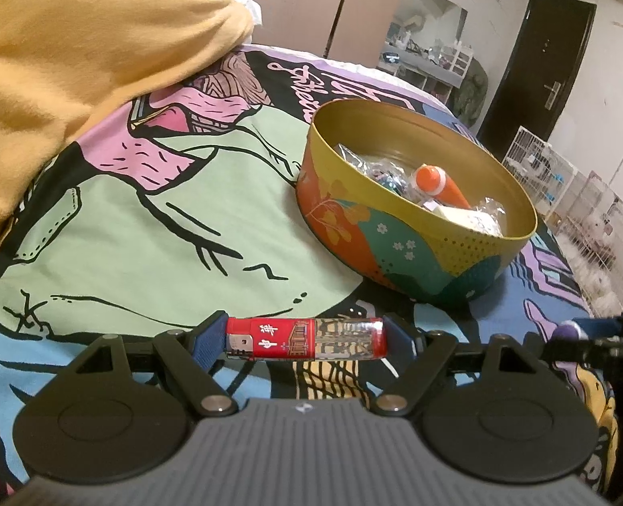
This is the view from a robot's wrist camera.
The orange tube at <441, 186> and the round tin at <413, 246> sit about 11.2cm from each other.
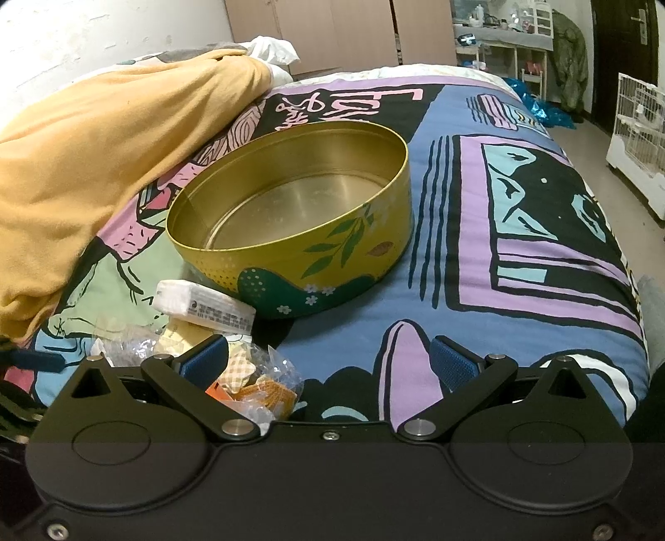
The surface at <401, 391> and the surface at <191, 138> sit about 66.8cm from each other.
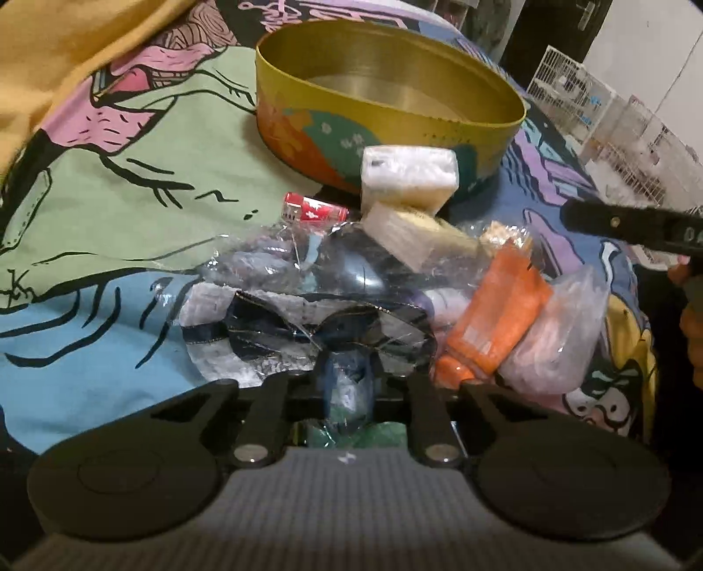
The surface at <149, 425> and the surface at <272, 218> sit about 18.7cm from each other.
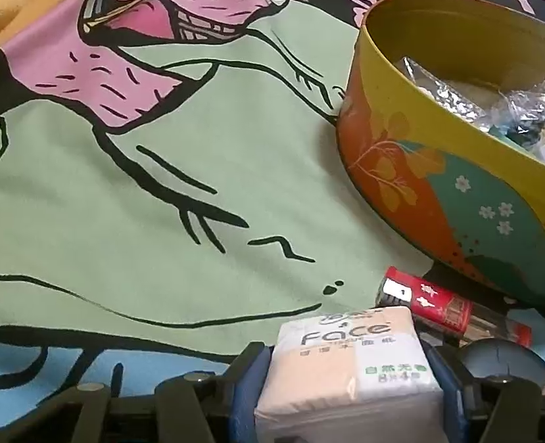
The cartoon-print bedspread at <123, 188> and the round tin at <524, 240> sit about 21.0cm from each other.
